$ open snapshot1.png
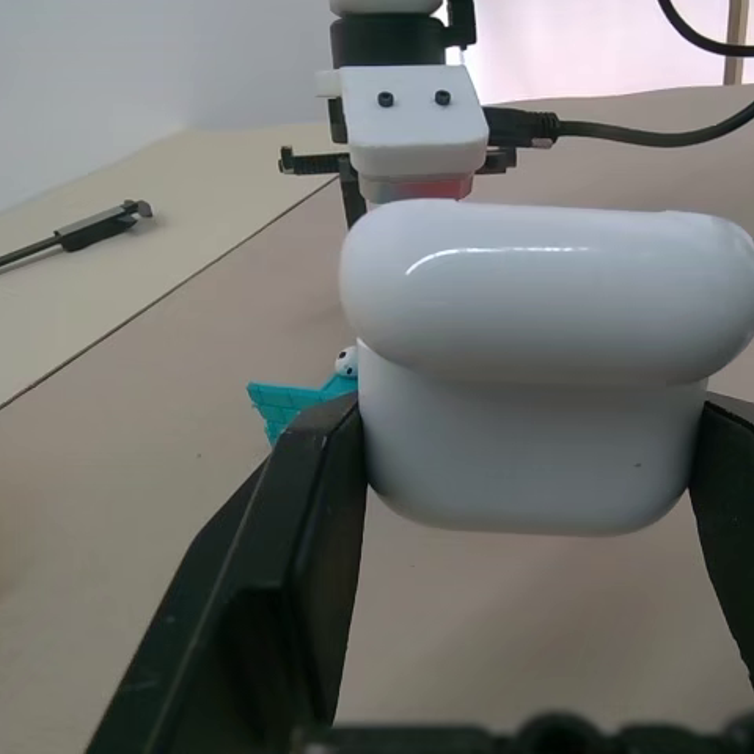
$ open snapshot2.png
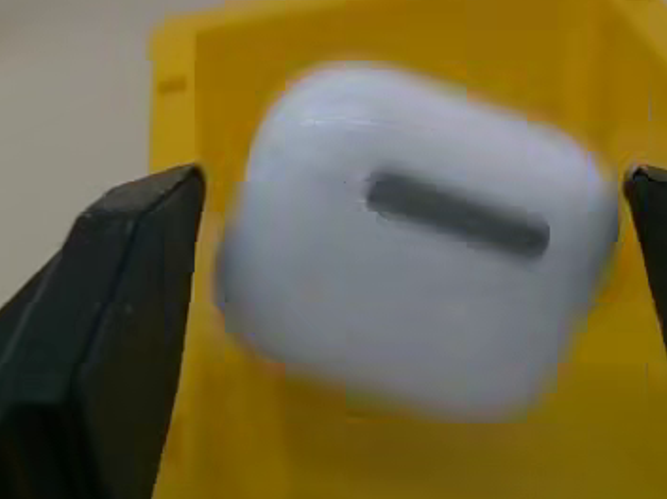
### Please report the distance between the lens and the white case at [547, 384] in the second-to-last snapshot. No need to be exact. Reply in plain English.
Close to 8cm.

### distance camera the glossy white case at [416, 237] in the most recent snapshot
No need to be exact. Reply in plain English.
I'd estimate 10cm.

